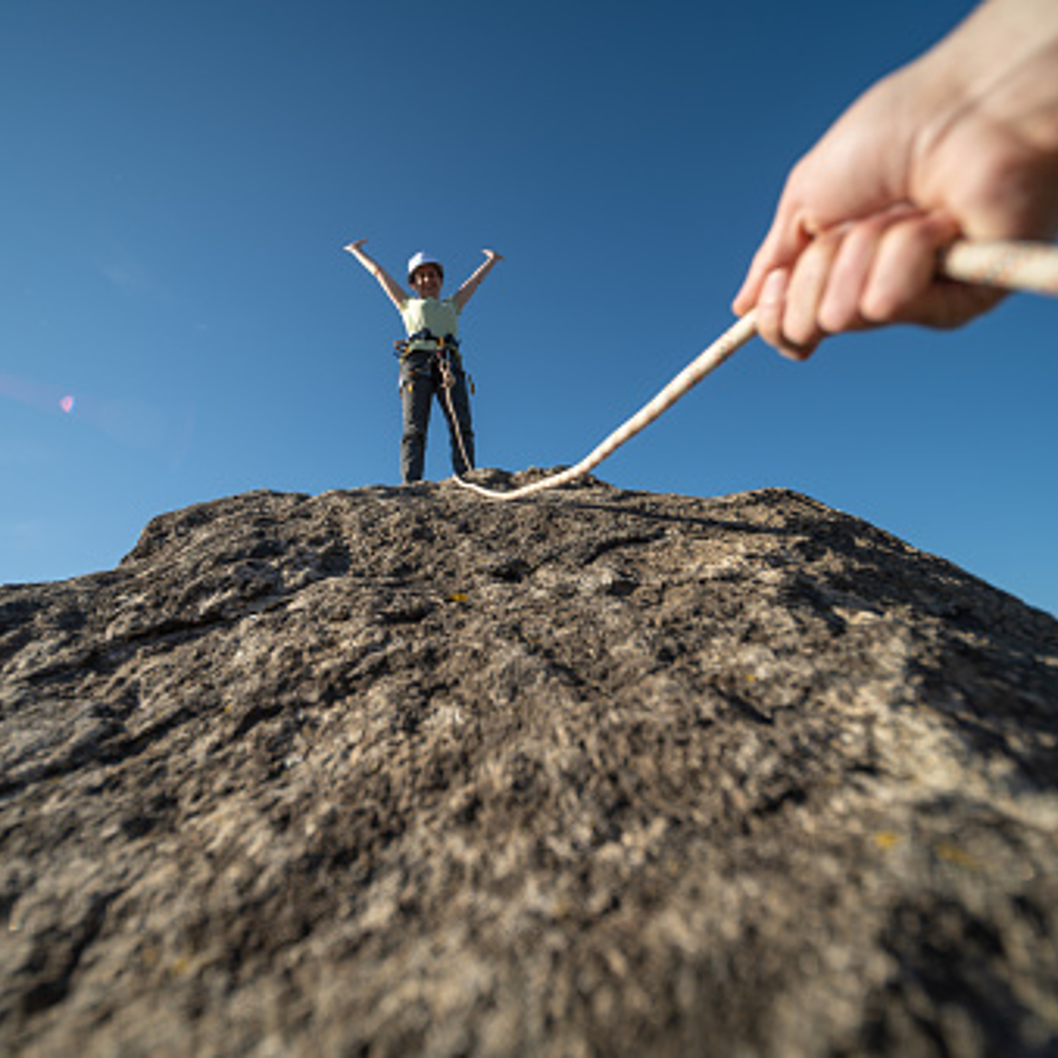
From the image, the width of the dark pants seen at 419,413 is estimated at 0.5 m.
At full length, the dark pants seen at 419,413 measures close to 0.9 m.
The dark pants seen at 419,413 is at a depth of 4.9 m.
